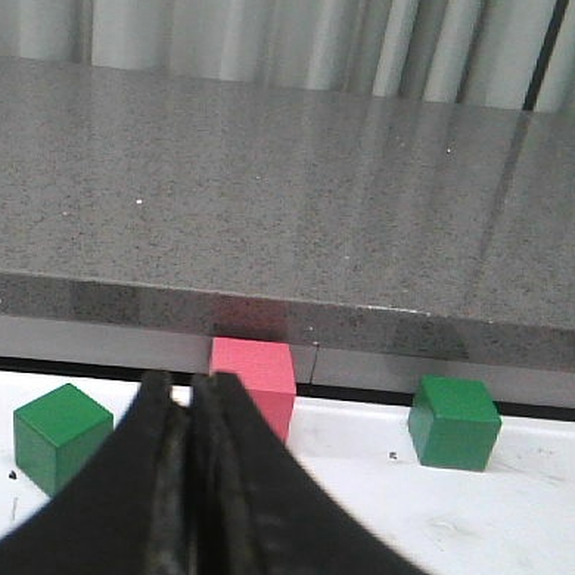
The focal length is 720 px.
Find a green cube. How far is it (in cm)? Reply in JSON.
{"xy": [454, 423], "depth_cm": 52.0}
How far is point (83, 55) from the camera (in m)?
1.14
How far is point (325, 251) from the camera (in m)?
0.63
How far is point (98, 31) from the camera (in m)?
1.10
